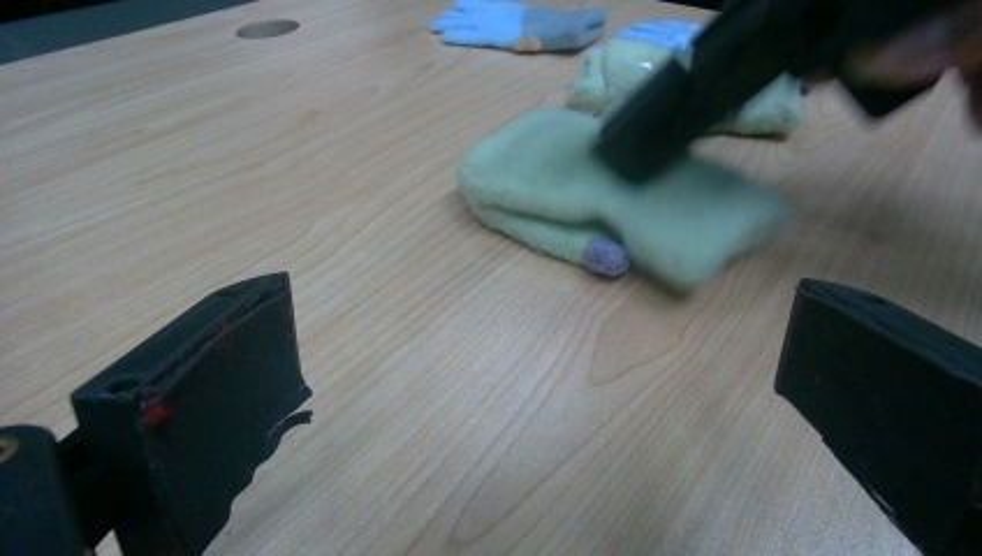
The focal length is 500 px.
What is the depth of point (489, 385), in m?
0.148
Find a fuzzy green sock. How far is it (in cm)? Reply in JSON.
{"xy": [677, 223], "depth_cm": 17.1}
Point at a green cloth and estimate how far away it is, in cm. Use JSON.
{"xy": [621, 63], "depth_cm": 26.4}
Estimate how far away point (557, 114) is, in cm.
21.5
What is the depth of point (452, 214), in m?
0.212
